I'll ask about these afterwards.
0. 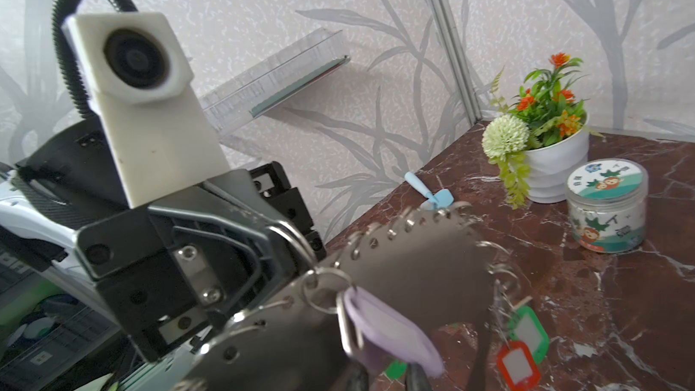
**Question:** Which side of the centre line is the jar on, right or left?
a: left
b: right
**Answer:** b

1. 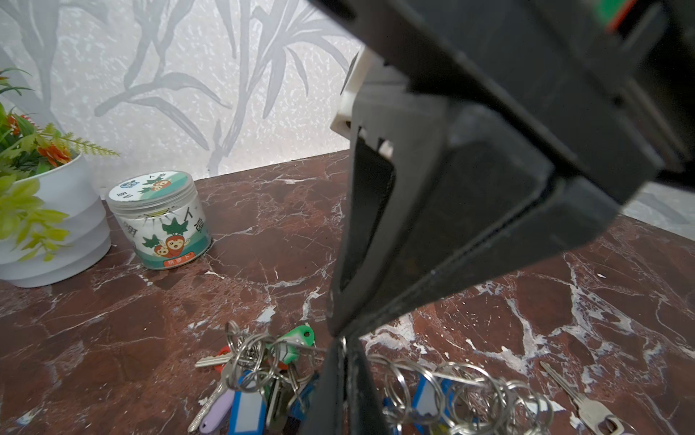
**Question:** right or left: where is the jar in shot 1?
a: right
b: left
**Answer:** b

